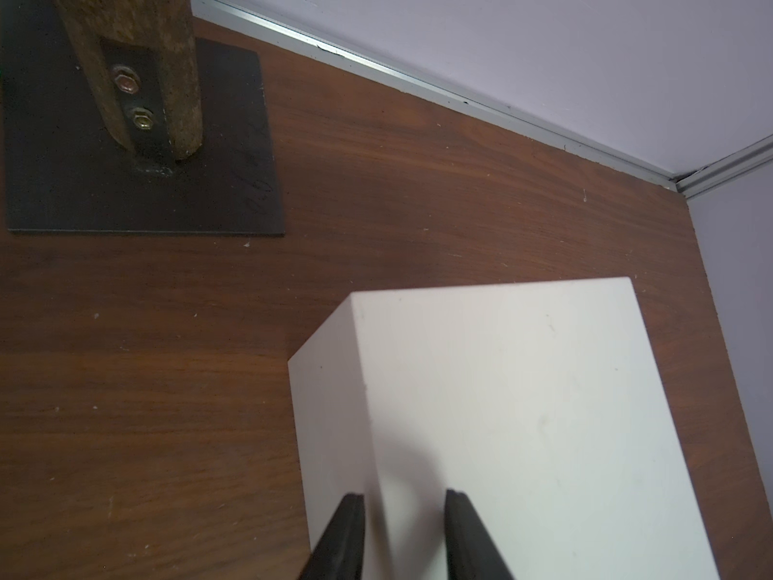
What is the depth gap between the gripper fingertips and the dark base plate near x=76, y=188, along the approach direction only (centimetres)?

13.8 cm

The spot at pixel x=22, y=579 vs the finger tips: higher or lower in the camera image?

lower

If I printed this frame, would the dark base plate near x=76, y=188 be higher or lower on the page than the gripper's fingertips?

higher

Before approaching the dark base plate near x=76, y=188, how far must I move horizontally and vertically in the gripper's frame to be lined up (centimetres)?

19.0 cm left and 6.2 cm up

